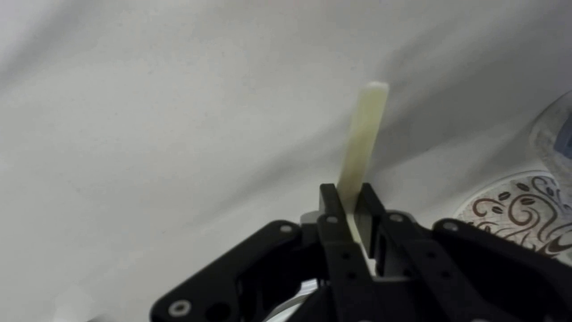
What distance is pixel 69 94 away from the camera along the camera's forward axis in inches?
5.77

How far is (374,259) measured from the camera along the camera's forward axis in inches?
5.51

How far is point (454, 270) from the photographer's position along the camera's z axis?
0.091m

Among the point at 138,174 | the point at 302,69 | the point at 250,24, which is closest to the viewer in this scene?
the point at 250,24

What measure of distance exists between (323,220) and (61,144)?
137mm

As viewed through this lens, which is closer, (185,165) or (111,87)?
(111,87)

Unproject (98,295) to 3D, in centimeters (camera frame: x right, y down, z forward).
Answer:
(-16.3, 11.4, 28.2)

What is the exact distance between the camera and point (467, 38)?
0.532 ft

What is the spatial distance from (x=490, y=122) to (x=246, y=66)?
15.9cm

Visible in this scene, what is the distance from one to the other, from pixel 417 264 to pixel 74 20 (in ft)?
0.487

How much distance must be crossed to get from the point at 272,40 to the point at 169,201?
0.406 feet

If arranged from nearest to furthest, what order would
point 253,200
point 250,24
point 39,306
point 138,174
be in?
point 250,24 < point 138,174 < point 253,200 < point 39,306

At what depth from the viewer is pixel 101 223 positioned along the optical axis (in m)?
0.214

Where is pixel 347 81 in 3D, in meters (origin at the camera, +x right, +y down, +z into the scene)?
(0.031, -0.042, 0.168)

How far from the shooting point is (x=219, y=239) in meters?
0.252

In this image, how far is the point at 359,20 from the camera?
0.146m

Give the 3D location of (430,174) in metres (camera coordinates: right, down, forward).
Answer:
(0.103, 0.008, 0.238)

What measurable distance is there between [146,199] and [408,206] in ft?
0.635

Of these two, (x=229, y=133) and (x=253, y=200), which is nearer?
(x=229, y=133)

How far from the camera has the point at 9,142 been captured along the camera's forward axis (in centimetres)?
15.9

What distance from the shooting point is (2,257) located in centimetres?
22.1

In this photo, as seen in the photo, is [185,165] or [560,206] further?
[560,206]

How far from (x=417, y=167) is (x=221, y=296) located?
18.1cm
